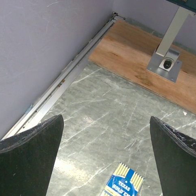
Not the pixel distance, the real one: how far is the blue card deck at pixel (122,185) from pixel (127,176)? Use centimetres. A rough figure will do.

2

how far is pixel (65,43) from pixel (154,158) in real life
Use centimetres. A rough figure will do.

38

Where along the depth axis is the blue card deck at pixel (122,185), counting from the camera? Use centimetres. A rough figure will do.

37

How far are pixel (154,51) and pixel (2,10) from each other? Use centimetres. A rough figure will do.

44

i need the depth for pixel (65,43)
Use centimetres. A rough figure will do.

49

Does pixel (145,99) sit beyond the 30 cm mark from the camera?

yes

What's the depth of pixel (127,176) in this frame? Use centimetres. A rough figure will do.

38

What is the direct line distance between pixel (147,187) and pixel (145,99)? Use centimetres. A rough figure will do.

23

